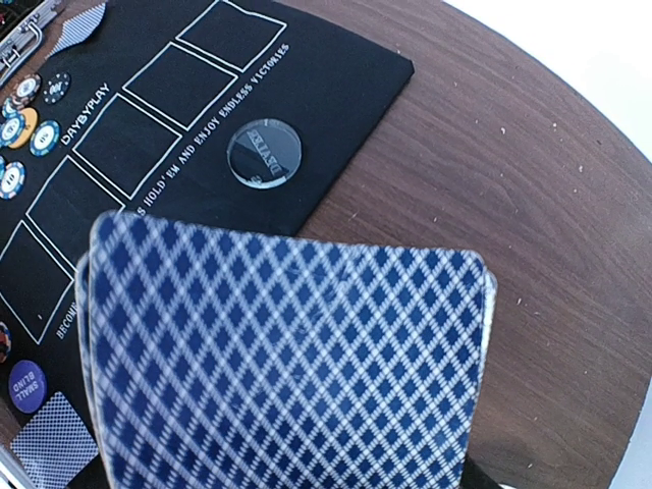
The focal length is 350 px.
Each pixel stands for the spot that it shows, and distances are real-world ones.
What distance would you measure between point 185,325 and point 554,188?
0.370 m

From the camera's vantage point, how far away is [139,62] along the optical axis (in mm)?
282

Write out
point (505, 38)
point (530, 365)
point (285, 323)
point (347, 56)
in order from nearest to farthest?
point (285, 323)
point (530, 365)
point (347, 56)
point (505, 38)

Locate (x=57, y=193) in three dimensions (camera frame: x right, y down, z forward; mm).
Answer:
(-249, -45, 245)

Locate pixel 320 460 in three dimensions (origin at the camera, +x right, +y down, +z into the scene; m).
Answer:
(-0.002, 0.036, 0.050)

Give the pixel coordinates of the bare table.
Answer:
[530, 204]

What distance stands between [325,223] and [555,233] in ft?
0.750

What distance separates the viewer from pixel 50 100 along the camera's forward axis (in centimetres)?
26.2

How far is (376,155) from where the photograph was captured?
0.288 metres

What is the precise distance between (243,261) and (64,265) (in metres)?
0.281

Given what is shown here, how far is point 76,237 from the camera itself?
0.238 m

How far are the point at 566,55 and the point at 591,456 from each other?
47.6cm

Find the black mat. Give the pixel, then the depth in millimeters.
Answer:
(336, 92), 289 millimeters

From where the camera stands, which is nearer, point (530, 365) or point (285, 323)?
point (285, 323)

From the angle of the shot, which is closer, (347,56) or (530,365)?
(530,365)

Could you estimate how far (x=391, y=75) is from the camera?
296mm

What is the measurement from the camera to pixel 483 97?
32.2 centimetres

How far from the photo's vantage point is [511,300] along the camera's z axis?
0.892 ft

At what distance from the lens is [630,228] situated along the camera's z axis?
312 mm
